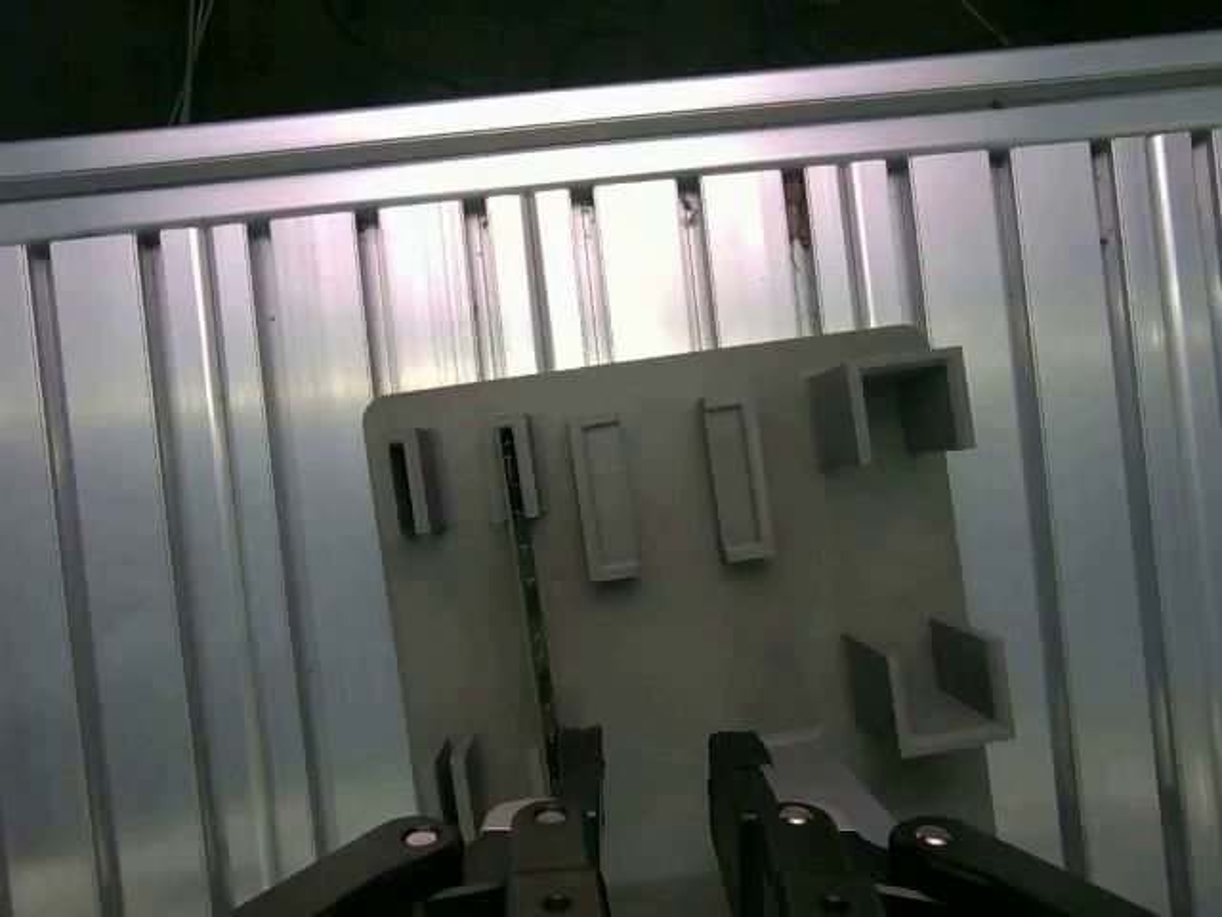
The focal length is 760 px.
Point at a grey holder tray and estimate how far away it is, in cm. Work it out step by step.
Location: (715, 558)
Opposite edges: (401, 671), (961, 592)
Apparent size = sqrt((961 - 401)^2 + (671 - 592)^2) = 566 px
Physical size: about 20.5 cm
Depth = focal length * physical size / apparent size = 760 * 20.5 / 566 = 27.5 cm
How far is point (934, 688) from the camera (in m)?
0.271
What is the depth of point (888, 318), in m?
0.283
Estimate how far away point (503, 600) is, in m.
0.270
